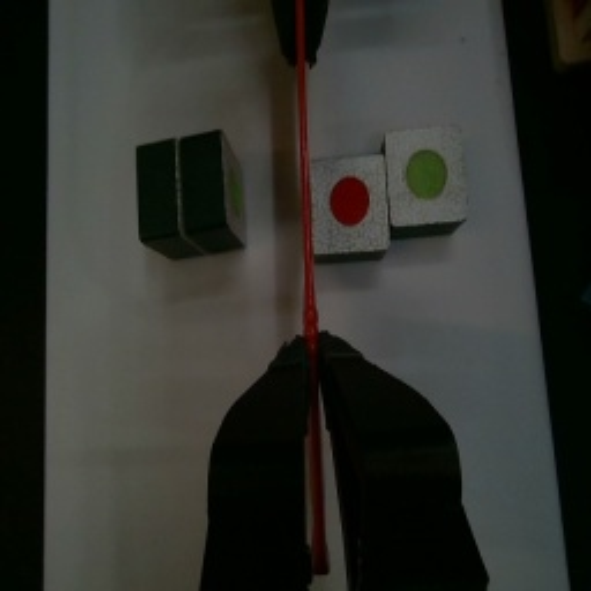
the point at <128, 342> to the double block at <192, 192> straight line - 72 millimetres.
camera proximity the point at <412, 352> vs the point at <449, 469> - The point at <449, 469>.
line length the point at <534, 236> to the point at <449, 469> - 131 millimetres.
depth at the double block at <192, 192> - 150 millimetres.
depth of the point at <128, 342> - 180 millimetres.
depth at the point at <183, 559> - 169 millimetres.
